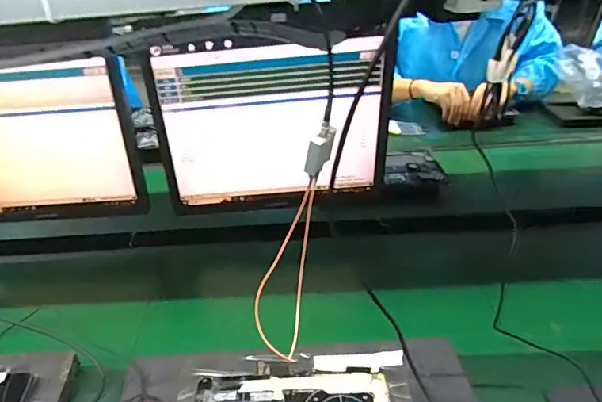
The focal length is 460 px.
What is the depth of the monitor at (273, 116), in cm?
75.0
